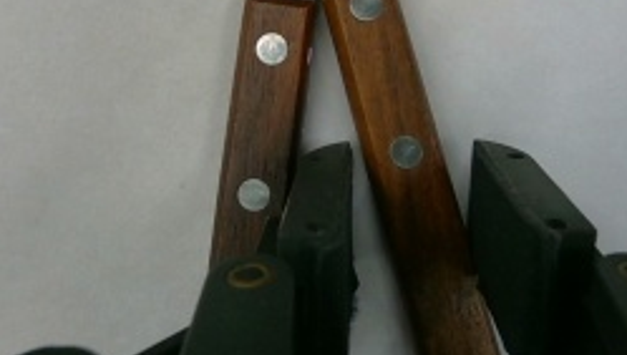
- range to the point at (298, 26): 10.0 centimetres.
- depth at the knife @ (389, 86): 9.8 centimetres.
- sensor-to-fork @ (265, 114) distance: 10.1 centimetres.
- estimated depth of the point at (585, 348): 5.7 centimetres.
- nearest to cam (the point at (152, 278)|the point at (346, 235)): The point at (346, 235).
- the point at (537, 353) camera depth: 6.2 centimetres.
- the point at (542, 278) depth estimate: 5.9 centimetres.
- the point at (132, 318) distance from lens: 11.4 centimetres.
